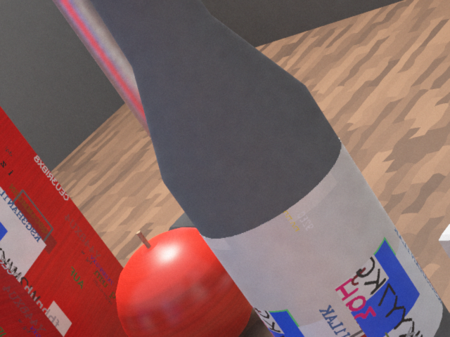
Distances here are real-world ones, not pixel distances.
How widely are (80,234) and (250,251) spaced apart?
0.244 m

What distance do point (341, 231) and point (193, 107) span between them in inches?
2.58

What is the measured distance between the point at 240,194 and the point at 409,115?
0.337m

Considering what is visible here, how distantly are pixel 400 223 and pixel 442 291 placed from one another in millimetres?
80

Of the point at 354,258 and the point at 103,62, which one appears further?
the point at 103,62

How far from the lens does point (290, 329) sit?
0.351 m

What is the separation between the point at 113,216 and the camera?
0.813 metres

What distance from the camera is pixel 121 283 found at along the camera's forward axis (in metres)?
0.511

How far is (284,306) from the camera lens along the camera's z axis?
1.132 ft

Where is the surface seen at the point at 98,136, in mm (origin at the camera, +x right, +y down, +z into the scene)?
(-135, -34, 1067)

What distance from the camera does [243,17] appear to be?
0.984 m

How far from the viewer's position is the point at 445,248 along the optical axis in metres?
0.466

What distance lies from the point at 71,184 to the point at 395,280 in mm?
654

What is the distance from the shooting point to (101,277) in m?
0.564

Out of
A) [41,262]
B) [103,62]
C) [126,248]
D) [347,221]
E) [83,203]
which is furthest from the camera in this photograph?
[83,203]

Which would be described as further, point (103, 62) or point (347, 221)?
point (103, 62)

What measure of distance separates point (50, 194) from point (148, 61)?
0.245 m

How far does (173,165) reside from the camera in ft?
1.092

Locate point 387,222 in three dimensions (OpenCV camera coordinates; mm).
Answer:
(58, 19, 355)

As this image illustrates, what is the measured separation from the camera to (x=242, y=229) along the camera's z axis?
0.332 metres

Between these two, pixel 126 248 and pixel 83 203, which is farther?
pixel 83 203

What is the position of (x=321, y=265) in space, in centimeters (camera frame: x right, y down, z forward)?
(3.2, 3.3, 33.5)

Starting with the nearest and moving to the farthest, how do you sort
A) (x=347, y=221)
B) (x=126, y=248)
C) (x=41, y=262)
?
(x=347, y=221) < (x=41, y=262) < (x=126, y=248)
